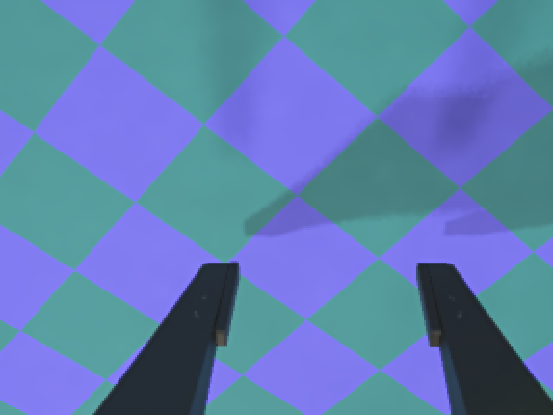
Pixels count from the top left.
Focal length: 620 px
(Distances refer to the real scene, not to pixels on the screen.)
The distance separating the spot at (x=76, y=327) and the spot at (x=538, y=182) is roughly 13.4 cm.
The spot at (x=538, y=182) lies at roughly 15.1 cm from the camera.
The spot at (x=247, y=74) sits 14.1 cm from the camera.
